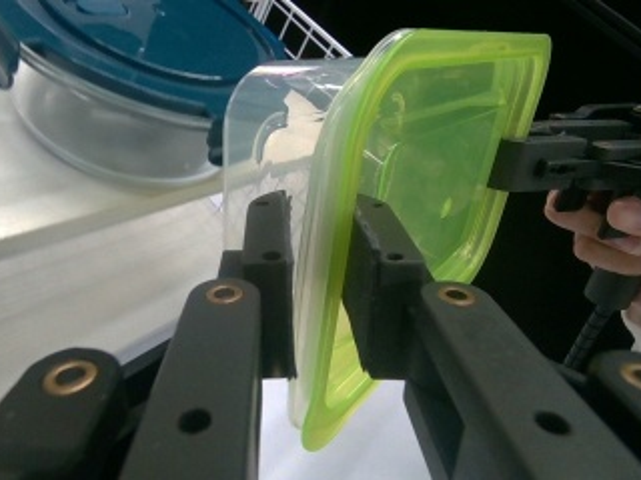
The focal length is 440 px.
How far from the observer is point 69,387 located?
0.054m

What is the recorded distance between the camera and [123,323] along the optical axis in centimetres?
36.5

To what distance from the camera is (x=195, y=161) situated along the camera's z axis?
0.236 m

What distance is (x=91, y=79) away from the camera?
15.8cm

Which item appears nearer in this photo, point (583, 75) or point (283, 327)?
point (283, 327)

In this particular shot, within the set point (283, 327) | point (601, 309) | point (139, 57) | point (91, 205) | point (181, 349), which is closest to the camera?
point (181, 349)

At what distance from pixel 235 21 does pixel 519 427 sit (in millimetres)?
266

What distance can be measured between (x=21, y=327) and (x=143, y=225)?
0.156 meters

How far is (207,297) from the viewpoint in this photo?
0.237ft

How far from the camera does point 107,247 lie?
0.403 m

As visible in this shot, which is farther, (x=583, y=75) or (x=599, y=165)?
(x=583, y=75)

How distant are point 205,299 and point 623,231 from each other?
8.37 inches

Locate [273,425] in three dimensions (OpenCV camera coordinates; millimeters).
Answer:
(-43, 168, 390)

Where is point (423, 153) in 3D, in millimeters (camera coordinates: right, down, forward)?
(41, -35, 177)

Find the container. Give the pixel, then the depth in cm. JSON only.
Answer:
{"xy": [423, 151], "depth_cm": 17.6}

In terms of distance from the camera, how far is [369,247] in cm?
8.7

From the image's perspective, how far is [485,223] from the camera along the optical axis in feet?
0.706

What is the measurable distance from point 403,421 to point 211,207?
12.65 inches
